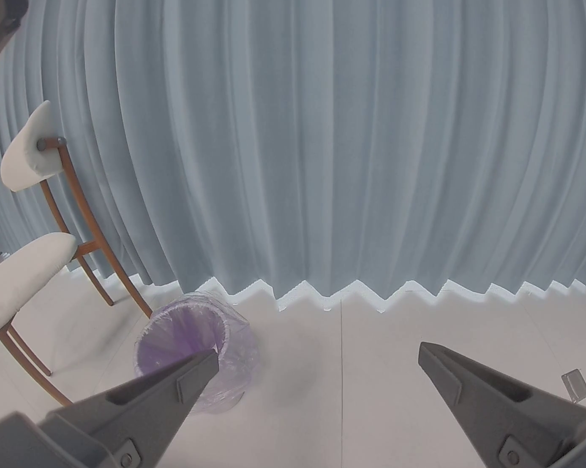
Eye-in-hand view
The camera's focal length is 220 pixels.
Q: For this image, determine the depth of the point at (317, 350). Round it.
A: 24 inches.
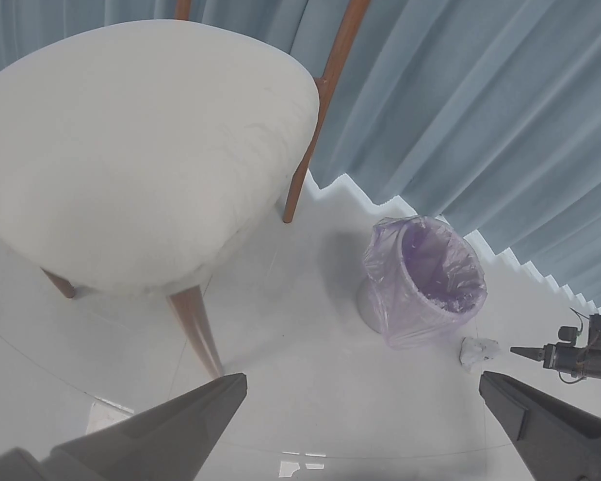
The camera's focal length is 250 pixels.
Q: For this image, determine the depth of the point at (286, 111). Round it.
A: 8 inches.
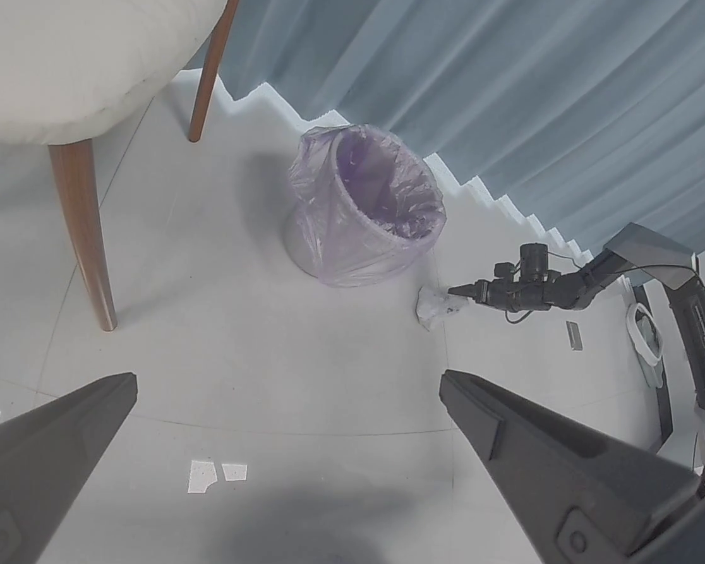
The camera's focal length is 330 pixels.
Q: For this image, determine the depth of the point at (31, 91). Round it.
A: 3 inches.
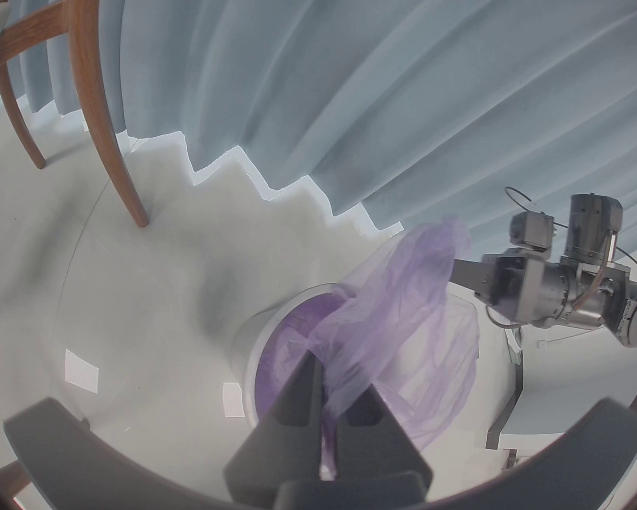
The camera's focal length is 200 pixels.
Q: For this image, determine the depth of the point at (343, 216). Round it.
A: 25 inches.
